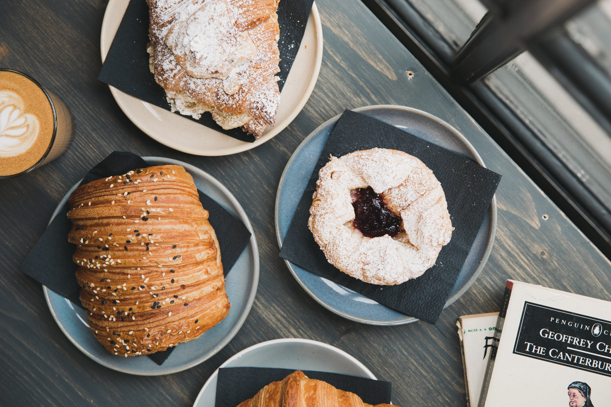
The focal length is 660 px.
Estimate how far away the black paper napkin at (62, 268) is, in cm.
48.3
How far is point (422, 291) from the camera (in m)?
0.494
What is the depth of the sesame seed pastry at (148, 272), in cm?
46.1
